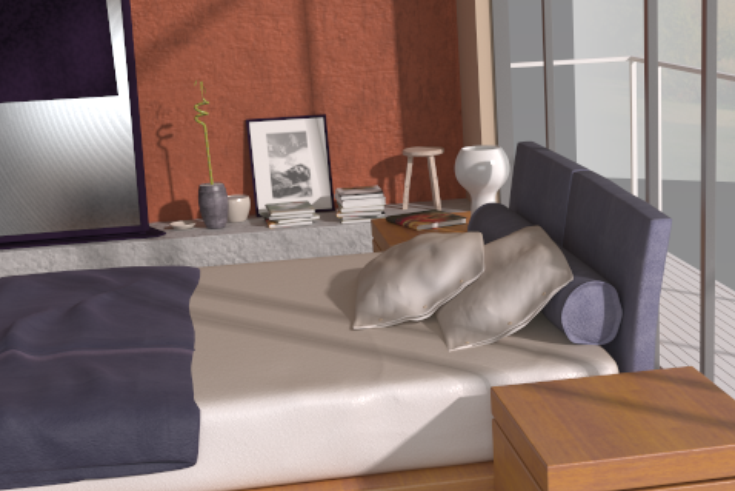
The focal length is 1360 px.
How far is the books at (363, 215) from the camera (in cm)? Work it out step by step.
Endpoints: (336, 215), (384, 214)
Physical span ≈ 27.2 cm
Span in pixels = √((384 − 336)² + (215 − 214)²) = 48 px
Depth = focal length × physical span / span in pixels = 1360 × 27.2 / 48 = 770.7 cm
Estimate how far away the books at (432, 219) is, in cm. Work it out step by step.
Endpoints: (385, 220), (468, 218)
Physical span ≈ 35.7 cm
Span in pixels = √((468 − 385)² + (220 − 218)²) = 83 px
Depth = focal length × physical span / span in pixels = 1360 × 35.7 / 83 = 585.0 cm
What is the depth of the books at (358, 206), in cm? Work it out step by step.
Endpoints: (338, 210), (384, 205)
Physical span ≈ 26.4 cm
Span in pixels = √((384 − 338)² + (210 − 205)²) = 46 px
Depth = focal length × physical span / span in pixels = 1360 × 26.4 / 46 = 780.5 cm
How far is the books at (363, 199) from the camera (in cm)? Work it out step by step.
Endpoints: (335, 200), (384, 197)
Physical span ≈ 27.7 cm
Span in pixels = √((384 − 335)² + (200 − 197)²) = 49 px
Depth = focal length × physical span / span in pixels = 1360 × 27.7 / 49 = 768.8 cm
